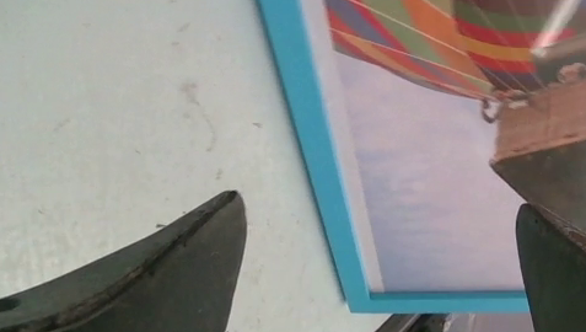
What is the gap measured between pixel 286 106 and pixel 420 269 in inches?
7.15

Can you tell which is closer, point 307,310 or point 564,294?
point 564,294

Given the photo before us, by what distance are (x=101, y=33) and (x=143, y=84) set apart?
0.028 m

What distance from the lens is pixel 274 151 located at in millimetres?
329

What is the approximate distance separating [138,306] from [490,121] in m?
0.274

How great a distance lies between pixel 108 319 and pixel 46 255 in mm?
159

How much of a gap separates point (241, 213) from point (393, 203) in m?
0.233

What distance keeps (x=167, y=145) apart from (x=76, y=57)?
6.0 centimetres

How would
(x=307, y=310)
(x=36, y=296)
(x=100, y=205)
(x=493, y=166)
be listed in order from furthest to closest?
(x=307, y=310)
(x=493, y=166)
(x=100, y=205)
(x=36, y=296)

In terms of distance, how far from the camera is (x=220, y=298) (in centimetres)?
13.7

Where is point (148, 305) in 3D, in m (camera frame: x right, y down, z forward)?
(-0.025, 0.024, 0.098)

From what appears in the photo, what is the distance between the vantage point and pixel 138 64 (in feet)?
0.780

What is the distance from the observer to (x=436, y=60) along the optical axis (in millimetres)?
297

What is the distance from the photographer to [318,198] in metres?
0.376

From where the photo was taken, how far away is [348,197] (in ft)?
1.228

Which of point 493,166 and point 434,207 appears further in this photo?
point 434,207

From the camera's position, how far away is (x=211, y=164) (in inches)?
11.33

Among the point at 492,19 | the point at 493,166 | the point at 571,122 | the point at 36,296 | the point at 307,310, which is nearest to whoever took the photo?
the point at 36,296

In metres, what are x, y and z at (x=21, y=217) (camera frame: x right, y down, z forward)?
(-0.099, 0.019, 0.215)

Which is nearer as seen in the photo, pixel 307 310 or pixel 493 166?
pixel 493 166

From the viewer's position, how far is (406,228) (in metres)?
0.387

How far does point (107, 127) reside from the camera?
0.768 ft

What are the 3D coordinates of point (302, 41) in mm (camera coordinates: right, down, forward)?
(6, -70, 300)
